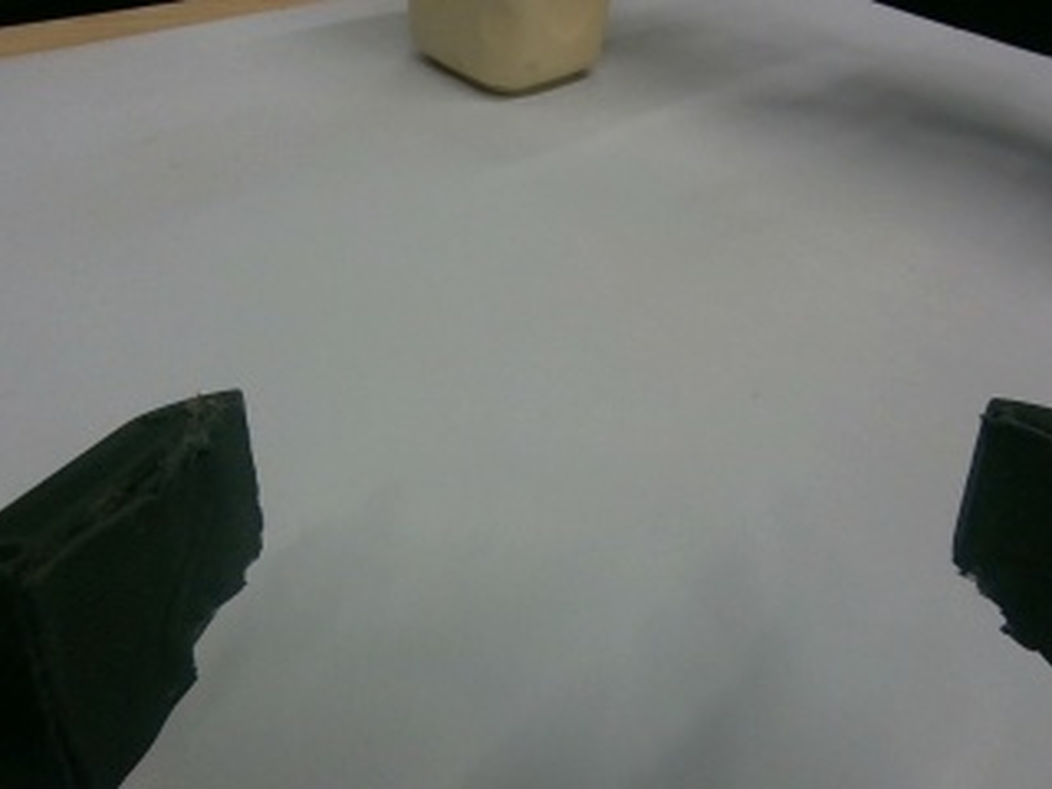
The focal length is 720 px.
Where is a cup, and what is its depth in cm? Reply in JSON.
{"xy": [507, 41], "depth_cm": 33.0}
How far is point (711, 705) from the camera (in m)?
0.148
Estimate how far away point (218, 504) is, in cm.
7.8
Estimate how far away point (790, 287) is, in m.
0.261
